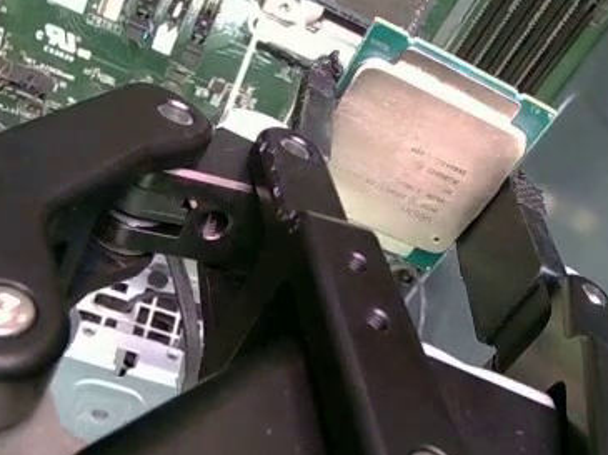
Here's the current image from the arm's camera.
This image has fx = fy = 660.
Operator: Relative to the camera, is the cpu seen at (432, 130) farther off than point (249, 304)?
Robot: Yep.
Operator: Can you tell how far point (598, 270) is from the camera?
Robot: 8.1 inches.
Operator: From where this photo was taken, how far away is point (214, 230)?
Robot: 4.4 inches.
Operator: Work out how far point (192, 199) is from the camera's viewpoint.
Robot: 4.2 inches.
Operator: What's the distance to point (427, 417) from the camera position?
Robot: 2.7 inches.
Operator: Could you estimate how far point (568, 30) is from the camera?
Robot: 9.4 inches.
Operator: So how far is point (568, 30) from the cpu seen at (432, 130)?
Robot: 5.3 inches.
